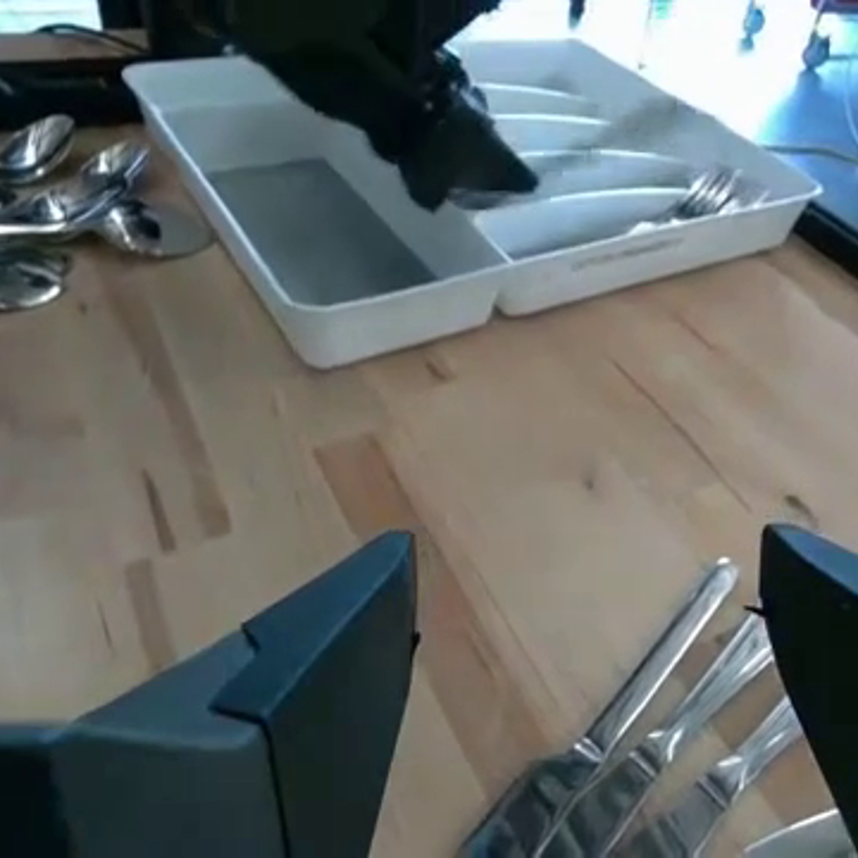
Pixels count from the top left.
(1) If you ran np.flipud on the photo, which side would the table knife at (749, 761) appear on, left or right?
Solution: right
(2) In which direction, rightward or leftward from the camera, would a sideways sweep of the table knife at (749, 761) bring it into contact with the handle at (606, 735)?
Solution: leftward
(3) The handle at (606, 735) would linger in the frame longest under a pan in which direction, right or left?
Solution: right
